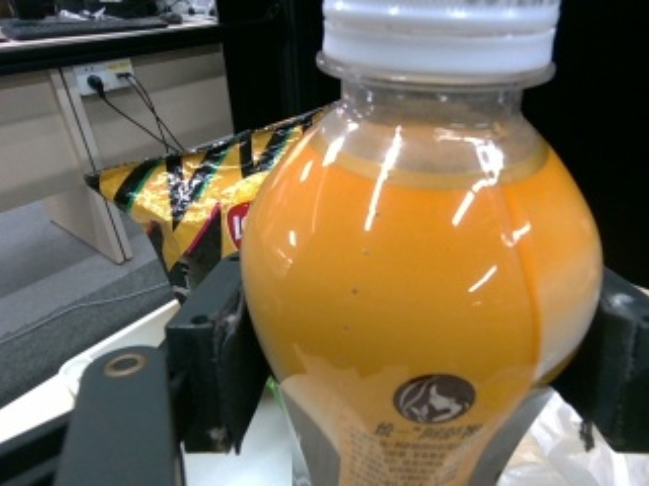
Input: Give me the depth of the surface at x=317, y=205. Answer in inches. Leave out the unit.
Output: 2.5
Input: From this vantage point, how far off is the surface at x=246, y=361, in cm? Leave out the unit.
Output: 8.3
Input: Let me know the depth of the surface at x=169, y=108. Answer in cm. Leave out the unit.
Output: 160.7
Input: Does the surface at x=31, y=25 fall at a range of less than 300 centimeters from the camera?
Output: yes
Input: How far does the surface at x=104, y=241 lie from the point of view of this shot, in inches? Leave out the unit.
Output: 65.8
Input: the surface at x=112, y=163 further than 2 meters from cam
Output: no
